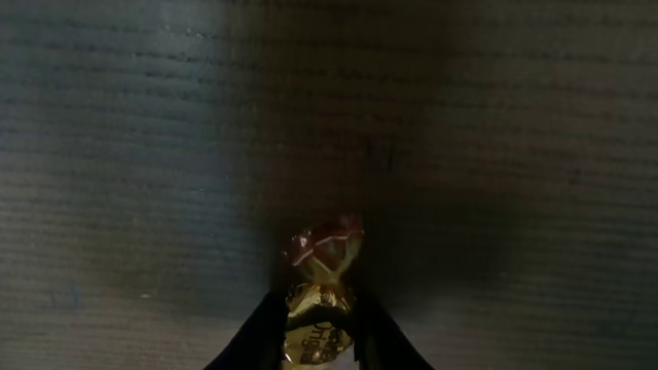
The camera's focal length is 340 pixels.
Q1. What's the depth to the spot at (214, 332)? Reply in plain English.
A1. 0.104 m or so.

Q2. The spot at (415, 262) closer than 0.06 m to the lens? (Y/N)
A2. N

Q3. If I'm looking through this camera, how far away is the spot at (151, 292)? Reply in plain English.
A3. Approximately 0.097 m.

